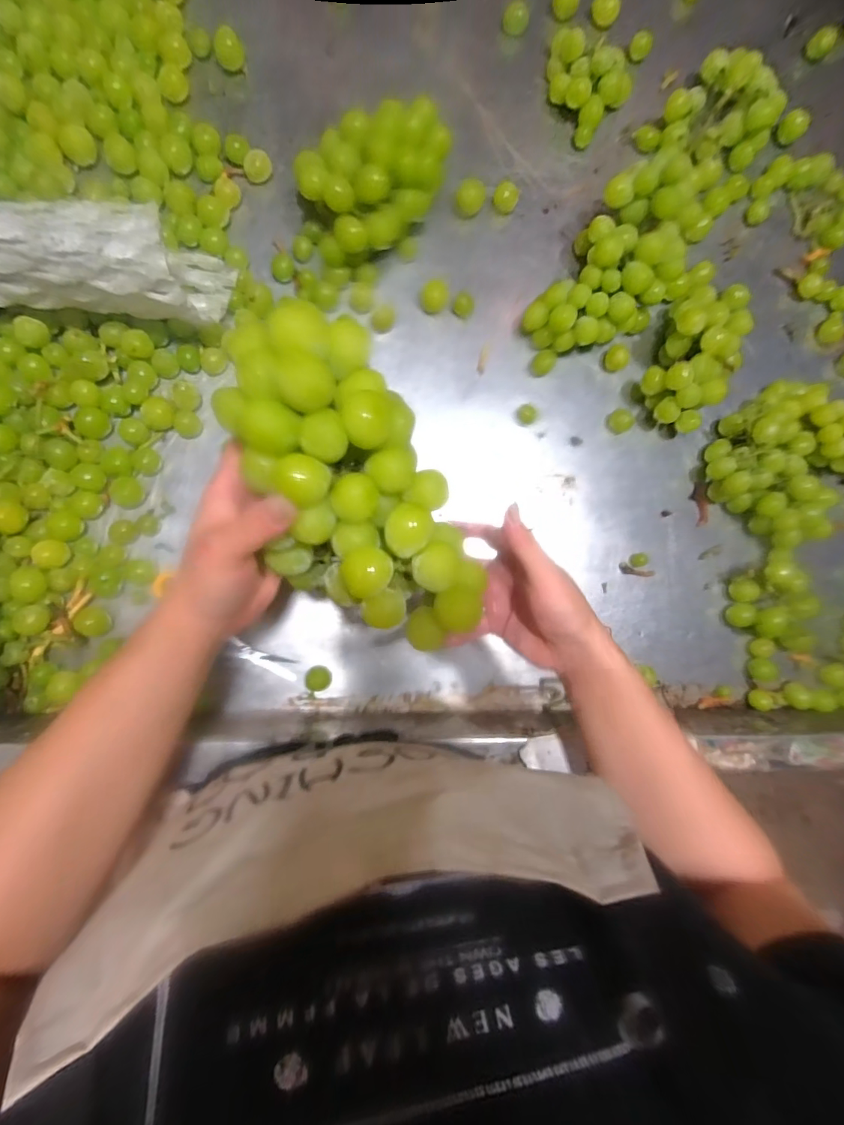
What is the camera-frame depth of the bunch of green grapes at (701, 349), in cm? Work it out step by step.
Edge pixels: (731, 285), (672, 434)
Actual span across the line of sight: about 16.5 cm
Apparent span = sqrt((731 - 672)^2 + (434 - 285)^2) = 160 px
Focal length: about 480 px
Distance from the camera = focal length * actual span / apparent span = 480 * 16.5 / 160 = 49.5 cm
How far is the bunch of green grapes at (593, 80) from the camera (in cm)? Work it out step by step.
Edge pixels: (580, 25), (580, 150)
Actual span across the line of sight: about 13.2 cm
Apparent span = 150 - 25 = 125 px
Distance from the camera = focal length * actual span / apparent span = 480 * 13.2 / 125 = 50.7 cm
